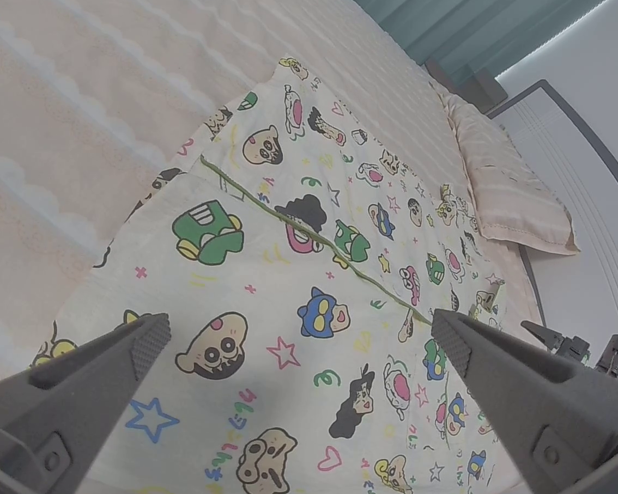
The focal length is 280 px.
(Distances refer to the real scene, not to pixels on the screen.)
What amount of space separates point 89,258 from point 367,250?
0.830ft

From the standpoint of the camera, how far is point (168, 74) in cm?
20.8

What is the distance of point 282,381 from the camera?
0.641 feet

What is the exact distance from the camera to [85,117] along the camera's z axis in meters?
0.154

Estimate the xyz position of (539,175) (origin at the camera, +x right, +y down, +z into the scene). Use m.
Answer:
(0.888, -0.224, 0.878)

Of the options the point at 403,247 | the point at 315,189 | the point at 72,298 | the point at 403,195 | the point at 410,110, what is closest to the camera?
the point at 72,298

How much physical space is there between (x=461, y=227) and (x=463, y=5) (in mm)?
1356

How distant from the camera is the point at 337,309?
25.3cm

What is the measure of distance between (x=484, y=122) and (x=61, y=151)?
4.045 ft

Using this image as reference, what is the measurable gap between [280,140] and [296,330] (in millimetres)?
181

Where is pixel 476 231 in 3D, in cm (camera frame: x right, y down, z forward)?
(39.2, -2.1, 61.2)

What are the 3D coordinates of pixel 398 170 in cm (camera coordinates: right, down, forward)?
(14.6, -12.0, 43.4)

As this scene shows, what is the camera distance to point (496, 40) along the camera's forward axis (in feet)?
3.665

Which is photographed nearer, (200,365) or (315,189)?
(200,365)

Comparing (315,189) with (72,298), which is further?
(315,189)

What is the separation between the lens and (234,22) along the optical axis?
296 millimetres

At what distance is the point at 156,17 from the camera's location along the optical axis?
8.40 inches

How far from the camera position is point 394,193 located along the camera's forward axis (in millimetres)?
395

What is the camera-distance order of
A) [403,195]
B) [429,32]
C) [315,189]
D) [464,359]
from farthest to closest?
[429,32], [403,195], [315,189], [464,359]

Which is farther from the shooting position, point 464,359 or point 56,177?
point 56,177

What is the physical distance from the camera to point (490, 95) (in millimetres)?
1227

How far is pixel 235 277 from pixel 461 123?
960 millimetres

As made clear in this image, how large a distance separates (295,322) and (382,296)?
0.118 metres
